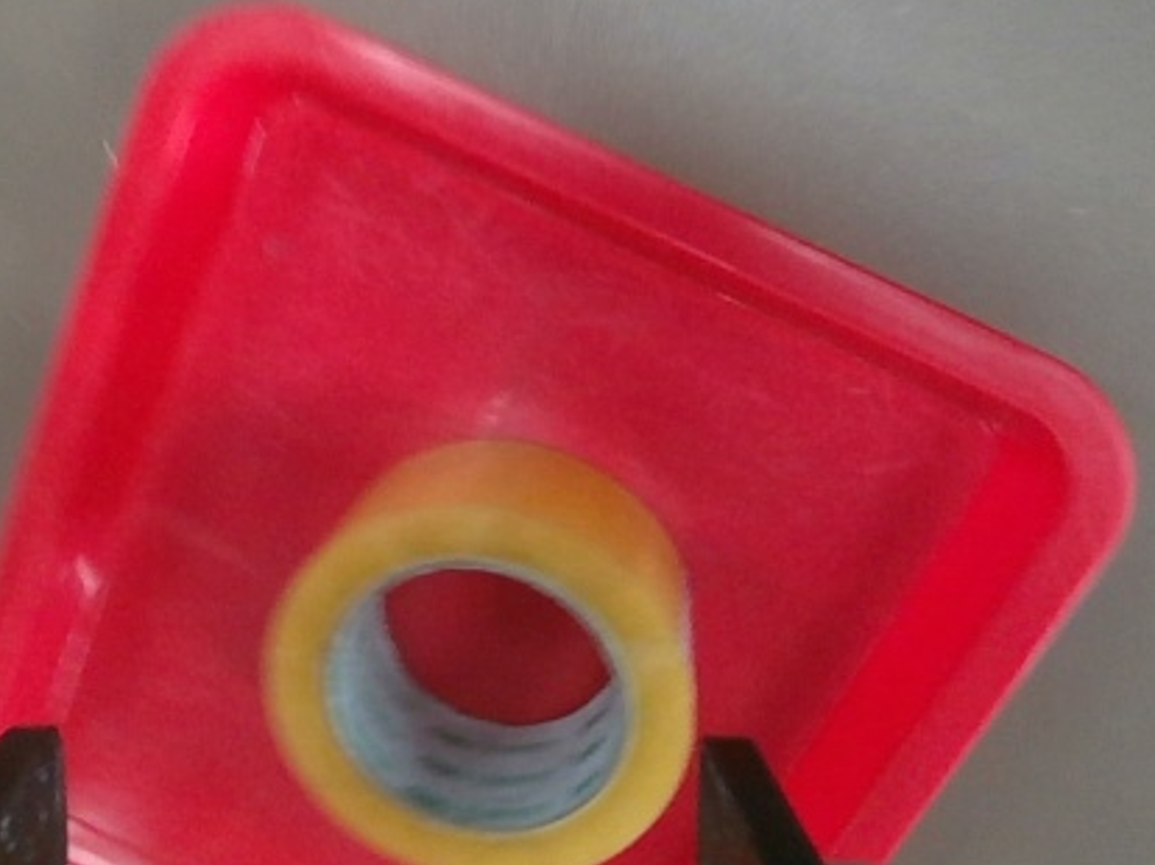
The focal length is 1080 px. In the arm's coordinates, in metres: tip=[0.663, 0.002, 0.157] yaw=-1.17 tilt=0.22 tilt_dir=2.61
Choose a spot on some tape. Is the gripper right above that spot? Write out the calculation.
Tape: pixel (484, 657)
Where the gripper would land: (493, 496)
Gap right in the picture ≈ -0.010 m
Gap up in the picture ≈ -0.070 m
Picture right, in the arm's axes = (cos(yaw), sin(yaw)) = (cos(-1.17), sin(-1.17)) = (0.390, -0.921)
Picture up, in the arm's axes = (-sin(yaw), cos(yaw)) = (0.921, 0.390)
Move = gap right * picture right + gap up * picture up = -0.010 * (0.390, -0.921) + (-0.070) * (0.921, 0.390) = (-0.068, -0.018) m
Target = tip + move = (0.663, 0.002) + (-0.068, -0.018) = (0.595, -0.016) m
Distance to move = sqrt((-0.068)^2 + (-0.018)^2) = 0.070 m
Lined up (within 0.02 m)? 0.070 >= 0.02, so no
